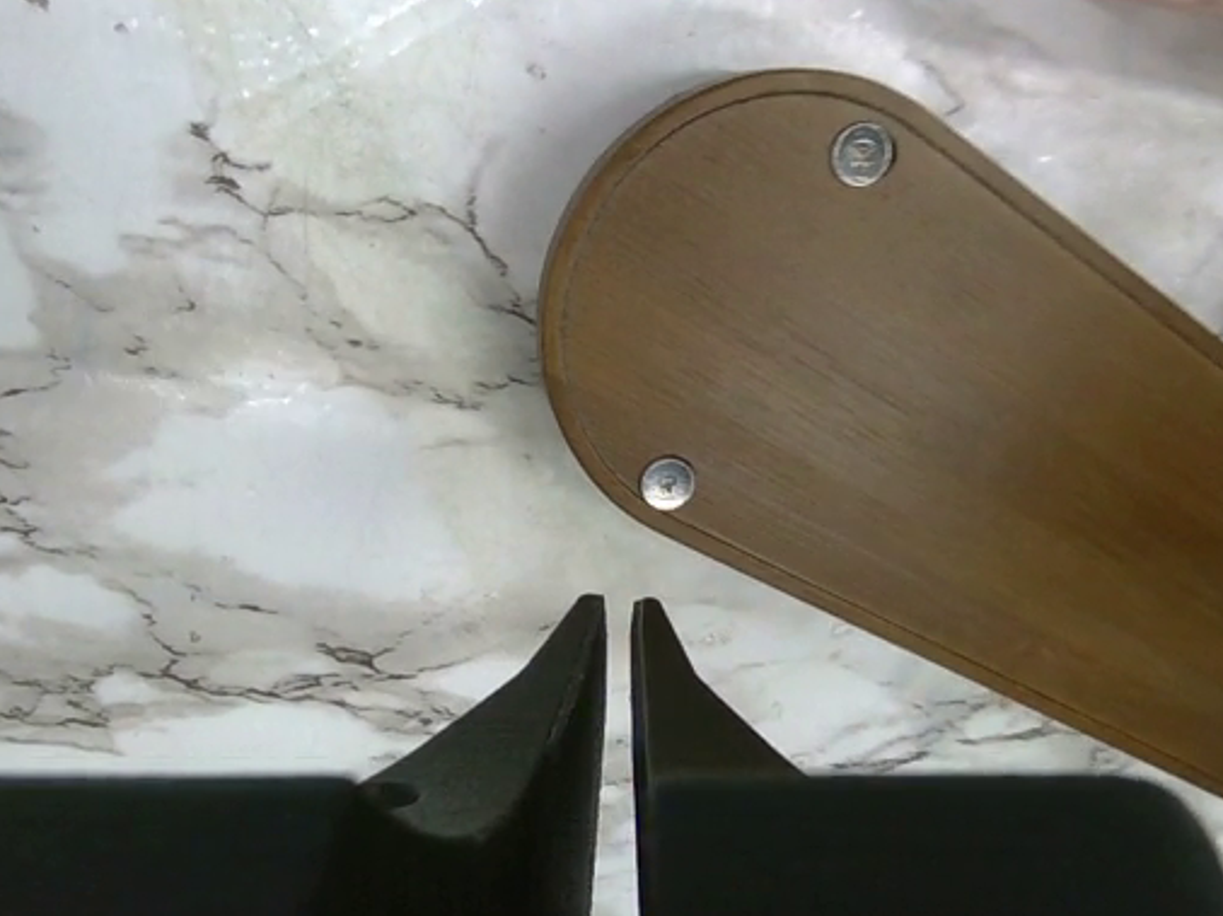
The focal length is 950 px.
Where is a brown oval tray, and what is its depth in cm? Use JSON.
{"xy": [953, 431], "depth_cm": 21.4}
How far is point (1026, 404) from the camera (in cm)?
21.5
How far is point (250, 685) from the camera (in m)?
0.23
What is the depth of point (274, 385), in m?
0.20
